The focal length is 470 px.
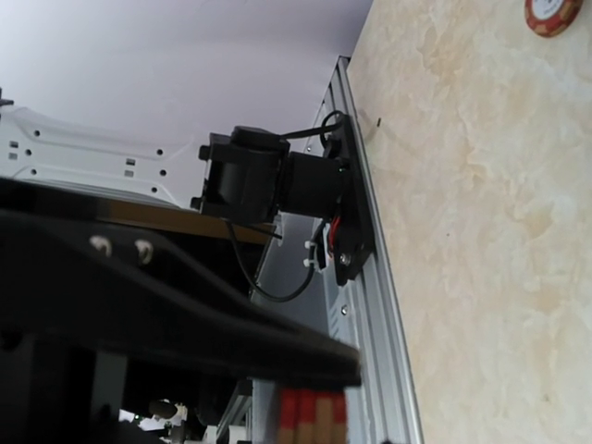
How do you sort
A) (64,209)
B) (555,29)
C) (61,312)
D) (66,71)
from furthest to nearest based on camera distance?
1. (66,71)
2. (555,29)
3. (64,209)
4. (61,312)

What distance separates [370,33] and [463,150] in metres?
0.271

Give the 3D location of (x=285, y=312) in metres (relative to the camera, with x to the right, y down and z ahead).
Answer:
(-0.009, 0.126, 0.659)

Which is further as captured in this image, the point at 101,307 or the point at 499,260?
the point at 499,260

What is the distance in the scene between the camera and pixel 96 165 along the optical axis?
0.385m

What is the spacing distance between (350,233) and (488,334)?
0.687 ft

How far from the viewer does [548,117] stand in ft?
0.689

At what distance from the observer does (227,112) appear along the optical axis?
2.218 feet

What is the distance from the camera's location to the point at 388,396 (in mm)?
323

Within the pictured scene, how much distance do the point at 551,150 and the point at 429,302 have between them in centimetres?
12.9

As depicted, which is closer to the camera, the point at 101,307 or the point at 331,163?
the point at 101,307

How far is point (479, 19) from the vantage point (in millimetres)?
281

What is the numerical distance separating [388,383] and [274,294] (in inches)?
17.46

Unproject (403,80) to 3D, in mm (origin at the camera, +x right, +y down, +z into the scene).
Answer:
(97, -122, 392)

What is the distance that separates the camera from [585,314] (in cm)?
17.1

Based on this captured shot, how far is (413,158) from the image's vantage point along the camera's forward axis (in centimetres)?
35.3

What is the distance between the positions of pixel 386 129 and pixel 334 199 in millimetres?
90

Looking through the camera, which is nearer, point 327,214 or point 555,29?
point 555,29

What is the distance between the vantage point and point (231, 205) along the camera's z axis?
424 millimetres

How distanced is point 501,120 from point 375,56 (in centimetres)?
25.6

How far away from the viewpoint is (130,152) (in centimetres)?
38.9

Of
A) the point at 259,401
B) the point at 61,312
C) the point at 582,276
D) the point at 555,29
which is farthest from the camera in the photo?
the point at 259,401

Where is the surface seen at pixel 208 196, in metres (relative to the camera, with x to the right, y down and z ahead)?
(-0.074, -0.023, 0.416)
